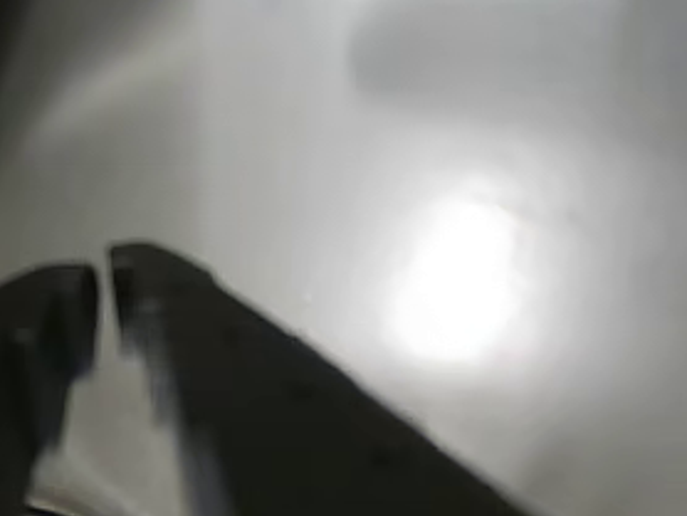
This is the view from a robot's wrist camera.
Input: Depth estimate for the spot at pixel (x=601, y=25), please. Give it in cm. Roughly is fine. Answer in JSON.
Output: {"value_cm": 13}
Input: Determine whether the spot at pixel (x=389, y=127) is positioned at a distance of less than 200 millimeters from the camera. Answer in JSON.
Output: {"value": true}
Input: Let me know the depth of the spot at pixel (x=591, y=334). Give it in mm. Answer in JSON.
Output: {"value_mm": 157}
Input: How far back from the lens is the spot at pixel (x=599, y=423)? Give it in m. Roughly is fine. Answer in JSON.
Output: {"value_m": 0.16}
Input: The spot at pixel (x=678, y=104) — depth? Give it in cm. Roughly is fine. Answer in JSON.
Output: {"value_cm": 13}
